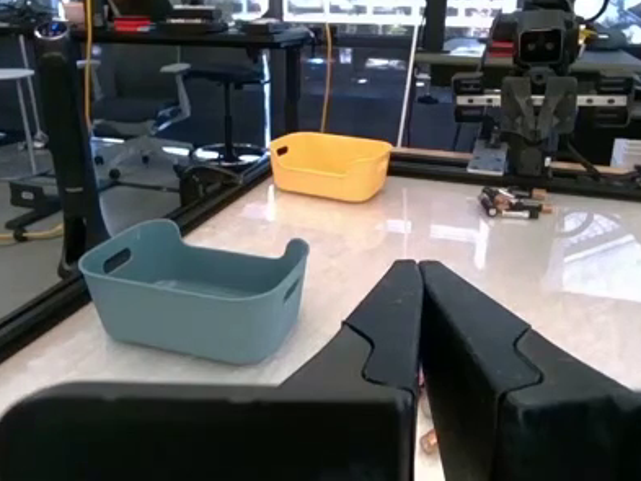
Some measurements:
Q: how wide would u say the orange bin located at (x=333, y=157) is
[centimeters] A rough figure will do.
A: 15
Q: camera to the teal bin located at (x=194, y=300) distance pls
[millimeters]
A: 338
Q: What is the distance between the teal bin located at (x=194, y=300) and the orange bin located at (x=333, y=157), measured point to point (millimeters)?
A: 425
